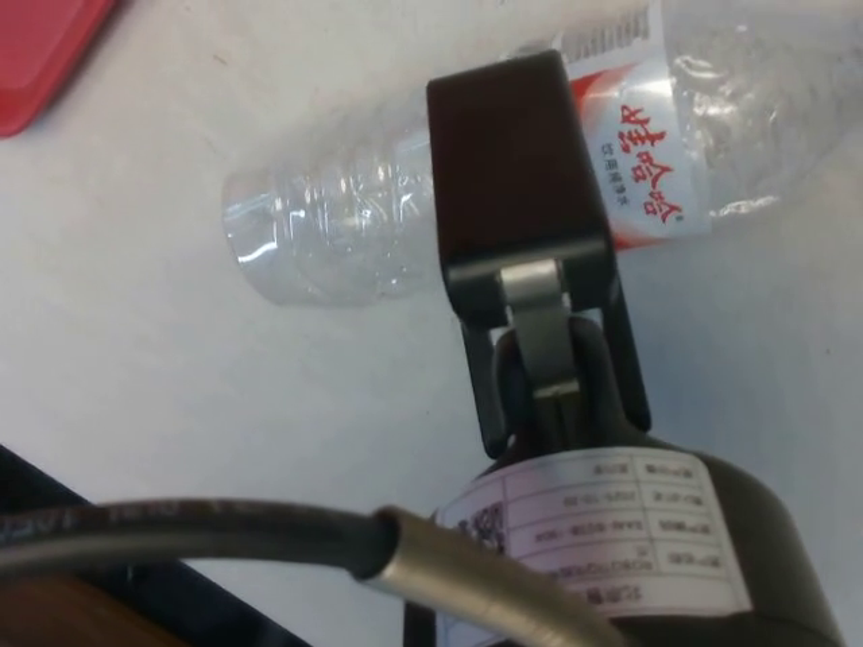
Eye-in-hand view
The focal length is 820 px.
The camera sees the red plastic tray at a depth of 12.1 in.
